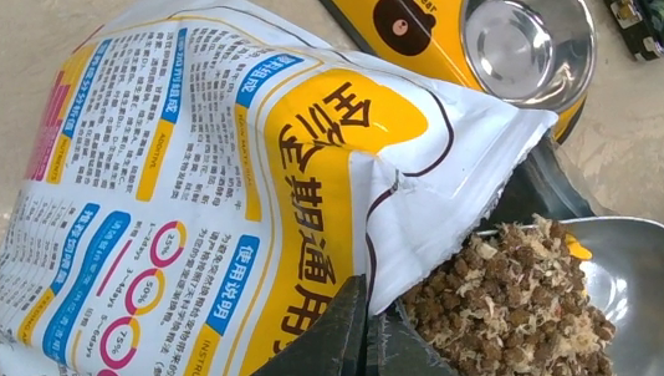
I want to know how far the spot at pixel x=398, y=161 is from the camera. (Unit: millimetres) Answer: That's 162 mm.
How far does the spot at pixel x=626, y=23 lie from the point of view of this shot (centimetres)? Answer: 51.2 cm, roughly.
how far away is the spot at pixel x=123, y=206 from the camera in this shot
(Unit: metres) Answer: Roughly 0.237 m.
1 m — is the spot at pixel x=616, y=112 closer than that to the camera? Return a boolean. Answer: true
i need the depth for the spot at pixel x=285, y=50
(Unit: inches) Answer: 8.2 in from the camera.
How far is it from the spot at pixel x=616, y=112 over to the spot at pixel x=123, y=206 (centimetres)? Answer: I get 48.9 cm.
